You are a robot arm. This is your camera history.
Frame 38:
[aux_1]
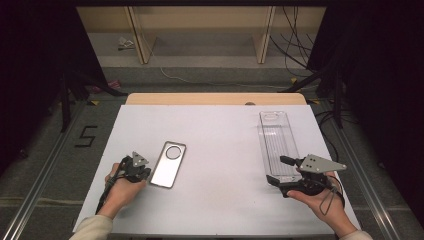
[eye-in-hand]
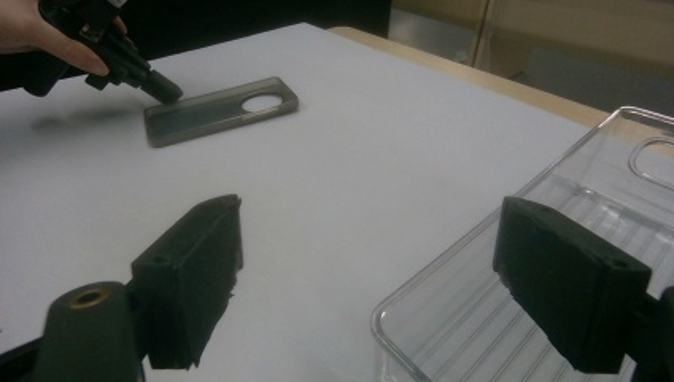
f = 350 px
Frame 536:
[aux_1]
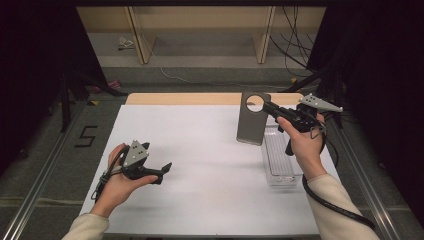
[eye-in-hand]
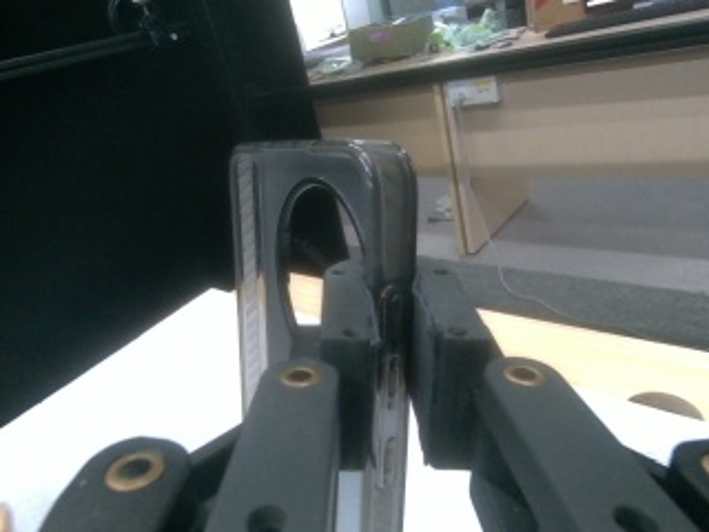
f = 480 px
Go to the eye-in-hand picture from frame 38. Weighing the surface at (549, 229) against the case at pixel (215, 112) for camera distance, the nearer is the surface at (549, 229).
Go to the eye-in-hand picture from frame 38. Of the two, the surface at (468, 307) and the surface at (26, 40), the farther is the surface at (26, 40).
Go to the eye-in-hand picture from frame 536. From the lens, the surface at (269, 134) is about 1509 mm away.
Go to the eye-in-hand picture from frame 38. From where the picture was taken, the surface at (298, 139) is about 354 mm away.
